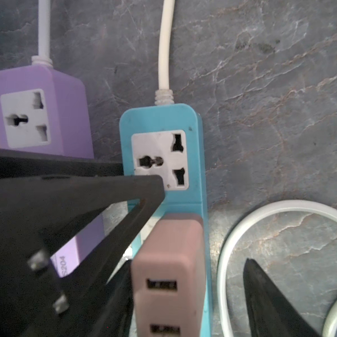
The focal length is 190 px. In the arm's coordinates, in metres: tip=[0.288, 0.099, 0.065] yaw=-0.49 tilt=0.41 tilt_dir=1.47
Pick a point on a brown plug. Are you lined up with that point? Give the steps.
Brown plug: pixel (167, 263)
Going straight down, the gripper lands at: (187, 270)
Offset right in the image: about -0.003 m
Offset up in the image: about 0.016 m
Image right, in the arm's axes = (cos(yaw), sin(yaw)) = (cos(-0.49), sin(-0.49)) = (0.882, -0.471)
Image up, in the arm's axes = (-sin(yaw), cos(yaw)) = (0.471, 0.882)
Move = offset right * image right + offset up * image up = -0.003 * (0.882, -0.471) + 0.016 * (0.471, 0.882) = (0.005, 0.016) m
New position = tip + move = (0.288, 0.099) + (0.005, 0.016) = (0.293, 0.115) m
Distance to move = sqrt(0.005^2 + 0.016^2) = 0.017 m
Lined up (within 0.02 m)? 0.017 < 0.02, so yes
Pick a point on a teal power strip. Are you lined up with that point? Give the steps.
Teal power strip: pixel (159, 119)
Going straight down, the gripper lands at: (187, 270)
Offset right in the image: about -0.019 m
Offset up in the image: about 0.072 m
Image right, in the arm's axes = (cos(yaw), sin(yaw)) = (cos(-0.49), sin(-0.49)) = (0.882, -0.471)
Image up, in the arm's axes = (-sin(yaw), cos(yaw)) = (0.471, 0.882)
Move = offset right * image right + offset up * image up = -0.019 * (0.882, -0.471) + 0.072 * (0.471, 0.882) = (0.017, 0.072) m
New position = tip + move = (0.288, 0.099) + (0.017, 0.072) = (0.305, 0.171) m
Distance to move = sqrt(0.017^2 + 0.072^2) = 0.074 m
Lined up (within 0.02 m)? 0.074 >= 0.02, so no
